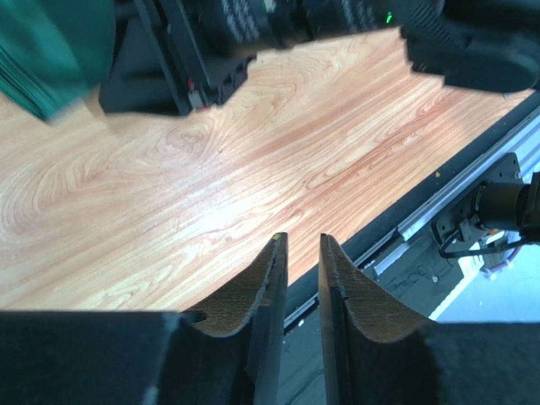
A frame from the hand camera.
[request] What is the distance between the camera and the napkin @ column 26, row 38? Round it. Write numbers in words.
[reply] twenty-four centimetres
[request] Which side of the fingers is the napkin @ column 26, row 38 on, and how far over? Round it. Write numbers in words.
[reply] eighteen centimetres to the left
